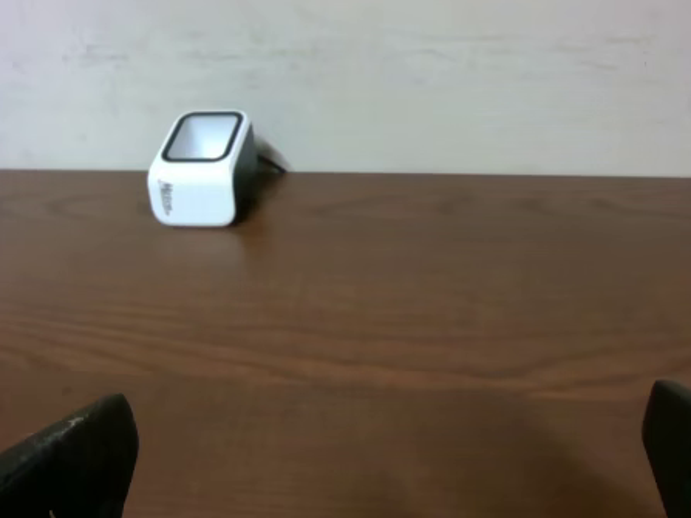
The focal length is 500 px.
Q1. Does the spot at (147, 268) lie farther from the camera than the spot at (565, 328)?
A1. Yes.

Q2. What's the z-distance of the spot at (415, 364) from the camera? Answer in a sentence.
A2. The camera's distance to the spot at (415, 364) comes out to 33.4 centimeters.

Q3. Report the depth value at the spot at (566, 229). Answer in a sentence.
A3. The camera depth at the spot at (566, 229) is 46.9 centimeters.

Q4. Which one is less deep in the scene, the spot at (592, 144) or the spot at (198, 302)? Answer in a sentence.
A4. Depth-wise, of the spot at (592, 144) and the spot at (198, 302), the nearer is the spot at (198, 302).

